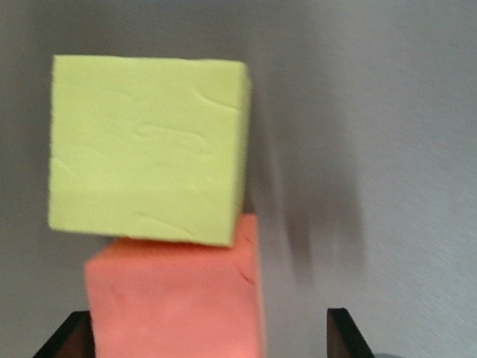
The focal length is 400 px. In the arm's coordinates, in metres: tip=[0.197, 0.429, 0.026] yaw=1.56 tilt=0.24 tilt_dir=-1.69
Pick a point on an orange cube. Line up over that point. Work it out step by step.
Orange cube: pixel (179, 328)
Going straight down, the gripper lands at: (211, 314)
Offset right in the picture: about 0.000 m
Offset up in the picture: about 0.010 m (as if seen from straight overhead; perspective puts the point's pixel below the landing spot)
Picture right, in the arm's axes = (cos(yaw), sin(yaw)) = (cos(1.56), sin(1.56)) = (0.011, 1.000)
Picture up, in the arm's axes = (-sin(yaw), cos(yaw)) = (-1.000, 0.011)
Move = offset right * picture right + offset up * picture up = 0.000 * (0.011, 1.000) + 0.010 * (-1.000, 0.011) = (-0.010, 0.000) m
New position = tip + move = (0.197, 0.429) + (-0.010, 0.000) = (0.187, 0.429) m
Length of the move = sqrt((-0.010)^2 + 0.000^2) = 0.010 m
Lined up before the move (within 0.02 m)? 0.010 < 0.02, so yes
